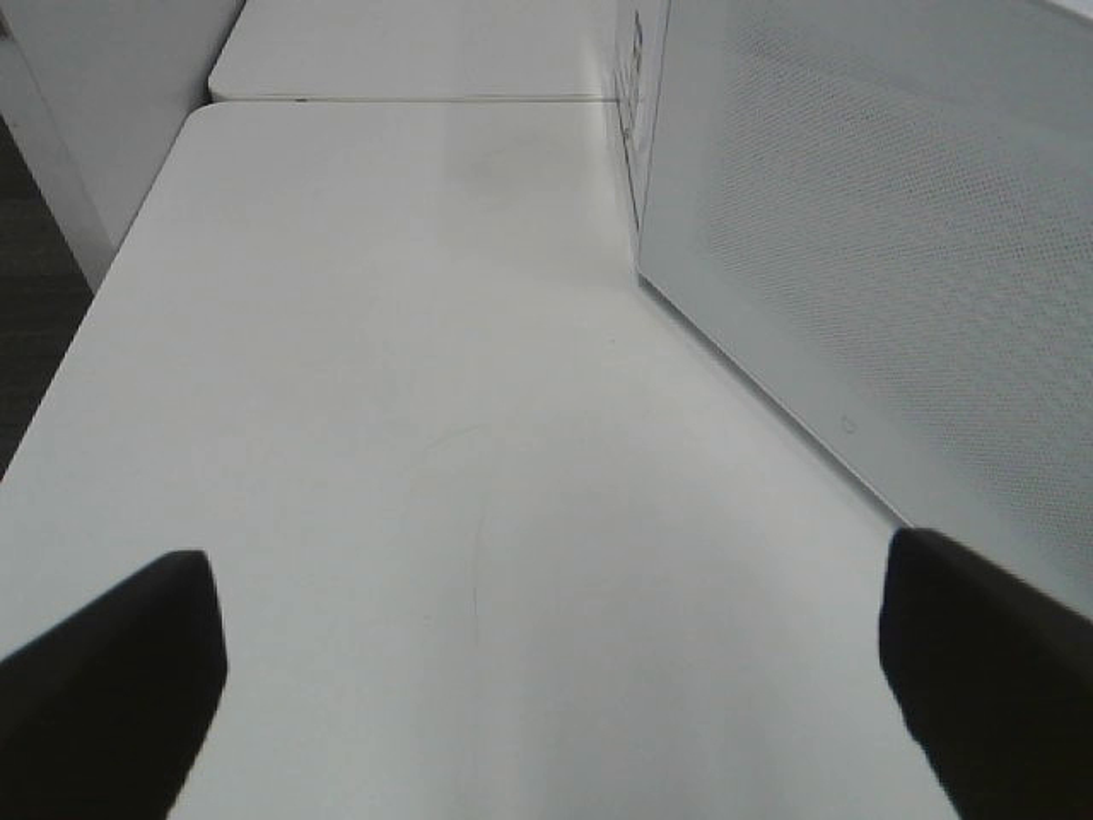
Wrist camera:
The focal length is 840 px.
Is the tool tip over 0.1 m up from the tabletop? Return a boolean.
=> True.
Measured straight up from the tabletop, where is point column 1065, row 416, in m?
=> It's 0.124 m up.
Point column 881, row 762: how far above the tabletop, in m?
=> Its height is 0.000 m.
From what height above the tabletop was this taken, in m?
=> It's 0.372 m up.
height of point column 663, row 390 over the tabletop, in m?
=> Its height is 0.000 m.
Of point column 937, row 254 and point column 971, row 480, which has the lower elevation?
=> It's point column 971, row 480.
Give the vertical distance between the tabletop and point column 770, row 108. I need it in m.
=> Its height is 0.168 m.
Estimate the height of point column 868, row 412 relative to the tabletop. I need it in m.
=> It's 0.052 m up.
